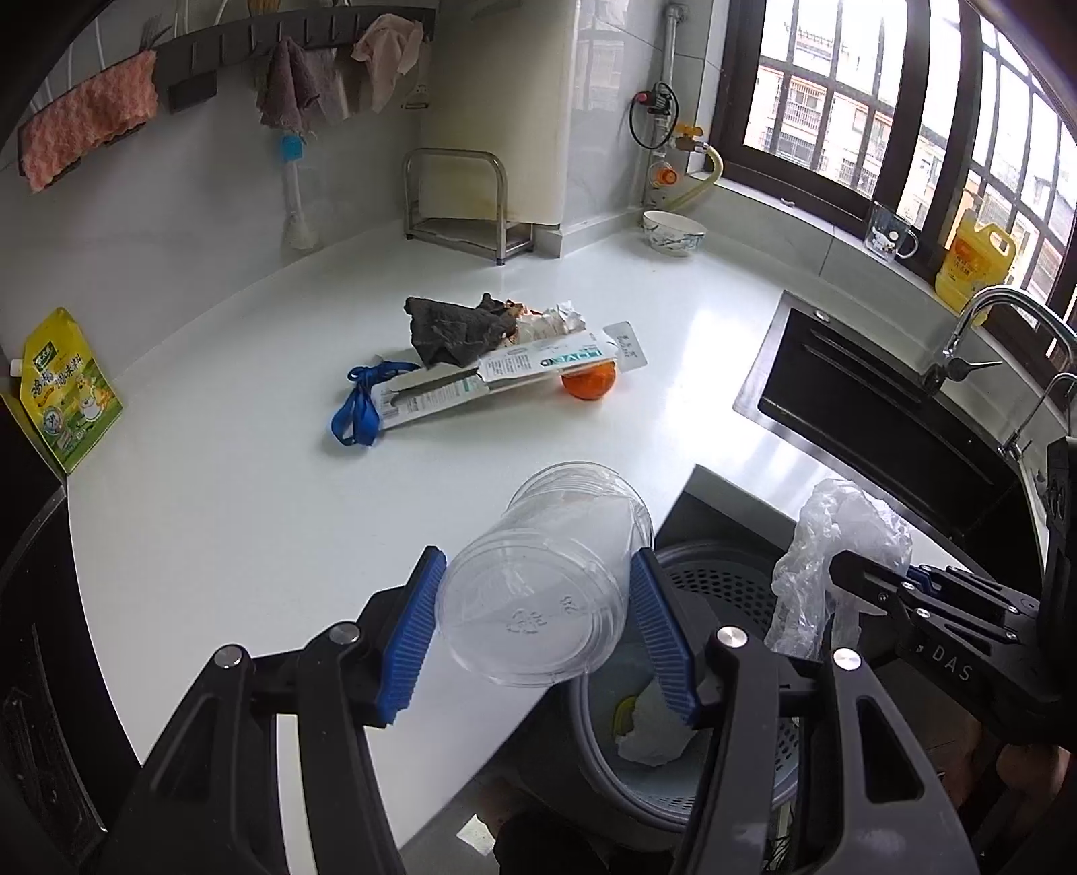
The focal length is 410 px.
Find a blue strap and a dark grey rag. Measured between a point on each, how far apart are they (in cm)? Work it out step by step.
Blue strap: at (357, 421), depth ~ 30.2 cm
Dark grey rag: at (446, 332), depth ~ 31.5 cm
Gap across the image ~ 9.9 cm
Depth gap = 31.5 - 30.2 = 1.3 cm
Straight-line distance = sqrt(gap across the image**2 + depth gap**2) = sqrt(9.9**2 + 1.3**2) = 10.0 cm
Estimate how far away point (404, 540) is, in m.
0.264
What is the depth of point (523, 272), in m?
0.544
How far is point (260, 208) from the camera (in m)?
0.391
